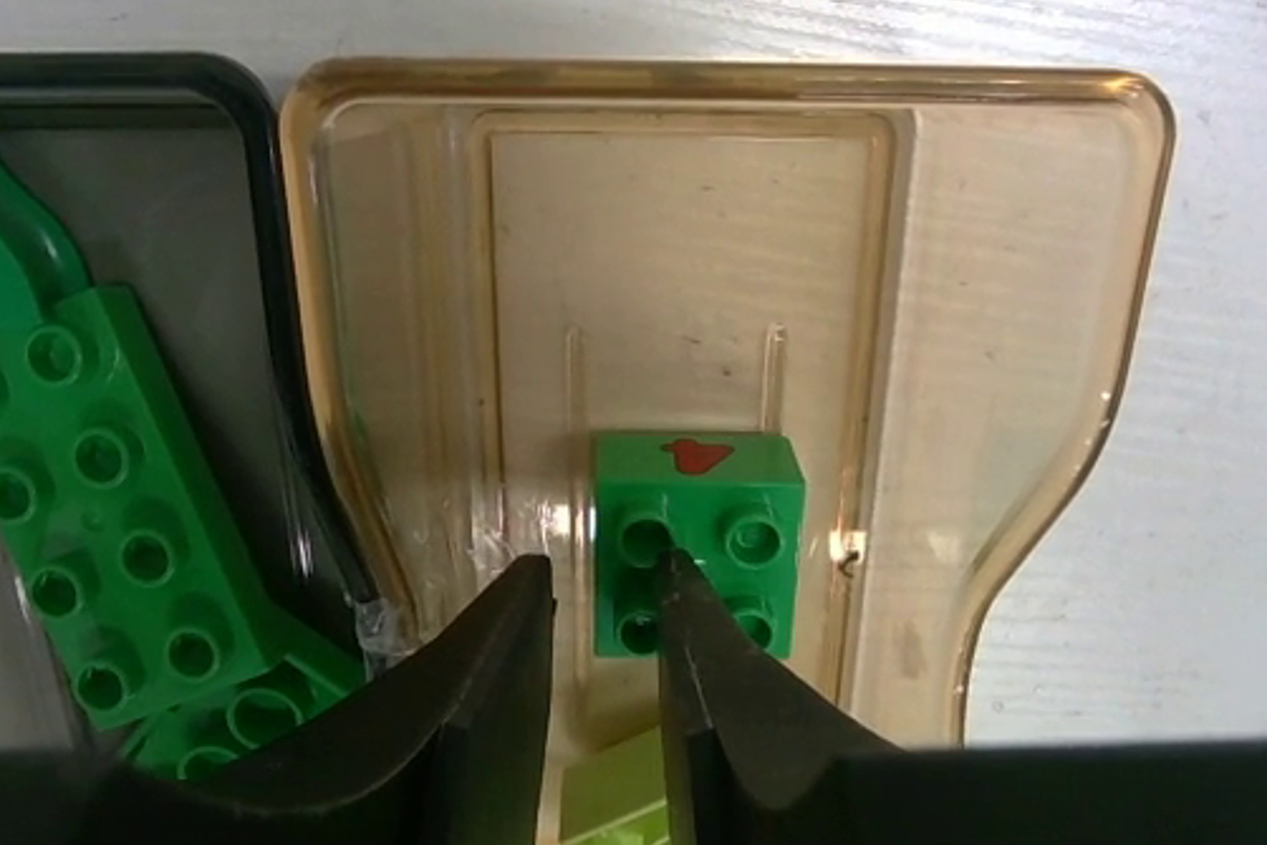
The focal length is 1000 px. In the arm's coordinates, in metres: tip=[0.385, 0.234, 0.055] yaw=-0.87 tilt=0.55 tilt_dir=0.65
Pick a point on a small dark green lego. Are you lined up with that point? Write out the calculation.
Small dark green lego: pixel (720, 498)
Going straight down, the gripper lands at: (603, 569)
Error right in the image ≈ 0.017 m
Error up in the image ≈ 0.011 m
Image right, in the arm's axes = (cos(yaw), sin(yaw)) = (cos(-0.87), sin(-0.87)) = (0.645, -0.764)
Image up, in the arm's axes = (-sin(yaw), cos(yaw)) = (0.764, 0.645)
Move = error right × image right + error up × image up = 0.017 × (0.645, -0.764) + 0.011 × (0.764, 0.645) = (0.019, -0.006) m
New position = tip + move = (0.385, 0.234) + (0.019, -0.006) = (0.404, 0.228) m
Distance to move = √(0.019² + (-0.006)²) = 0.01992 m
Lined up (within 0.02 m)? 0.01992 < 0.02, so yes
